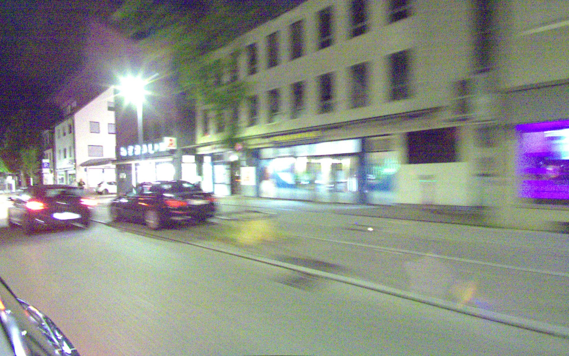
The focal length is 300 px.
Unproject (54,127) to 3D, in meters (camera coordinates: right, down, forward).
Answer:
(-35.99, -7.63, 47.10)

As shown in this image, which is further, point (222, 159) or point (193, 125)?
point (222, 159)

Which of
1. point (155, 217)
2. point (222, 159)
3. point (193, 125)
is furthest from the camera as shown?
point (222, 159)

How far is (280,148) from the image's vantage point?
1431cm

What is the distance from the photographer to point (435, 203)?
10742mm

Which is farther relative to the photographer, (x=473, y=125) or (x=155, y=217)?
(x=473, y=125)

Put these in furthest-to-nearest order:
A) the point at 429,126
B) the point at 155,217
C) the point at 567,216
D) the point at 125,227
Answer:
1. the point at 429,126
2. the point at 125,227
3. the point at 155,217
4. the point at 567,216

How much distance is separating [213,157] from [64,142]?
103 feet

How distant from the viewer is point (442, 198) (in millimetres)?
10594

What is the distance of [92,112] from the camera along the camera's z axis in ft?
122

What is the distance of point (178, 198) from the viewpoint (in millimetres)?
8211

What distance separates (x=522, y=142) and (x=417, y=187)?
4445mm

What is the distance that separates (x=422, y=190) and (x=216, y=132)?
551 inches

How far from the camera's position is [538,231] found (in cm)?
664

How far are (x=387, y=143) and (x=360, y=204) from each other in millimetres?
2834

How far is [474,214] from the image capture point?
945cm

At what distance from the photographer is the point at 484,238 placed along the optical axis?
6.27 metres

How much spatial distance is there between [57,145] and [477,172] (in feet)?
172

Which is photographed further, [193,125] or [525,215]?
[193,125]

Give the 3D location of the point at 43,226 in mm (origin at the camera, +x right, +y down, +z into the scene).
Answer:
(-6028, 1223, 7530)

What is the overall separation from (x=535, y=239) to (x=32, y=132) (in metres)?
42.0

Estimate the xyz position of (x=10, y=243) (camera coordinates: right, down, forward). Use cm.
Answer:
(-693, 166, 759)

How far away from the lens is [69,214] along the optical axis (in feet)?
26.1
